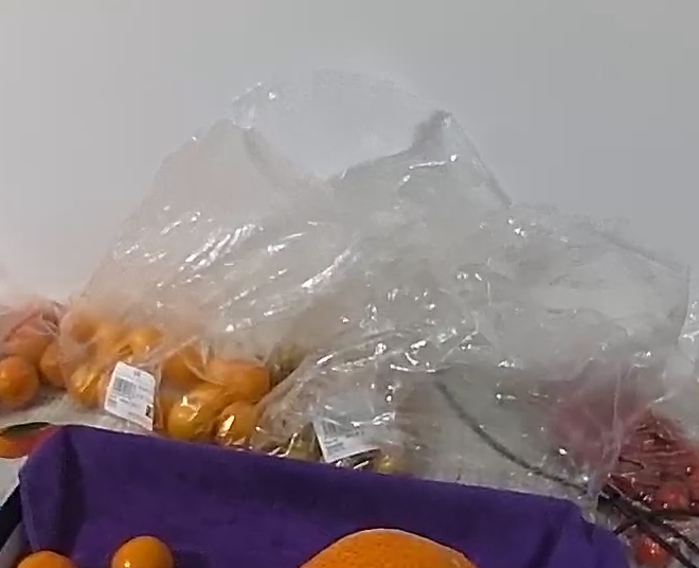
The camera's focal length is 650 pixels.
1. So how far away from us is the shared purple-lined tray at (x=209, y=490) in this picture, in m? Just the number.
0.368
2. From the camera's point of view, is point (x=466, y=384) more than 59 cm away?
No
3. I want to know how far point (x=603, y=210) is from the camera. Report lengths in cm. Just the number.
43.2
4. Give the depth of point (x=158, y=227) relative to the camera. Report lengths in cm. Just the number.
42.0
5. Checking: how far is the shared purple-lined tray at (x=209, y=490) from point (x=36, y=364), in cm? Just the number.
22.0
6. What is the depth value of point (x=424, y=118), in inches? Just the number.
17.0
